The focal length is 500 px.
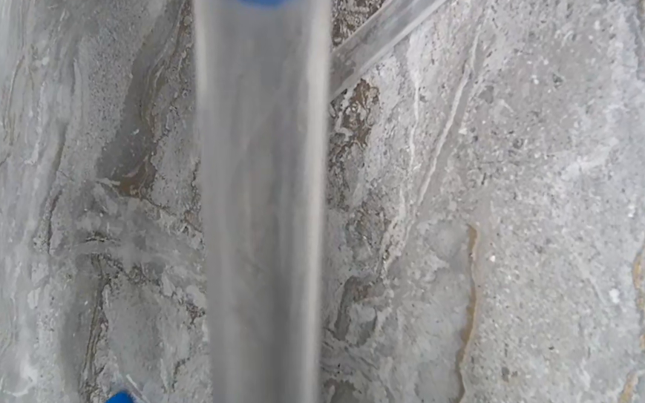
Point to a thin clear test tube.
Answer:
[259,224]

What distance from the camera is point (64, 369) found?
29.3 cm

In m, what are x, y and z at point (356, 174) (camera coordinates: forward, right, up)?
(0.207, 0.013, 0.010)

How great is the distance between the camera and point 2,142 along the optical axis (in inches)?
13.55

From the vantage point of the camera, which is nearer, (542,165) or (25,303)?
(542,165)

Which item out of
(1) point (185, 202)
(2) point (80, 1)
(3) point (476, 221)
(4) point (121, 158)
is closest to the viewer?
(3) point (476, 221)

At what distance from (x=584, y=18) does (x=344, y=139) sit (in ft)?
0.30

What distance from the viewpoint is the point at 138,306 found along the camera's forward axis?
0.866ft

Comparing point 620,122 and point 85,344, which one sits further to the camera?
point 85,344

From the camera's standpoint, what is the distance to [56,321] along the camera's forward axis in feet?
0.98

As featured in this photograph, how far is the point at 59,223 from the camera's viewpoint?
30.4 cm

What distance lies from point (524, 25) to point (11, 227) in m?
0.33

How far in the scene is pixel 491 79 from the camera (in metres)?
0.19

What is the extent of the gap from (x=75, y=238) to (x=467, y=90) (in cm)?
23.8

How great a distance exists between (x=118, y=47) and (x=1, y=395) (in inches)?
9.46

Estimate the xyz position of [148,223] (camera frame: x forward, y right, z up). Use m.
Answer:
(0.264, -0.096, -0.011)

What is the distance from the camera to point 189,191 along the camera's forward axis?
0.25m

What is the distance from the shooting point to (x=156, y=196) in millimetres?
262
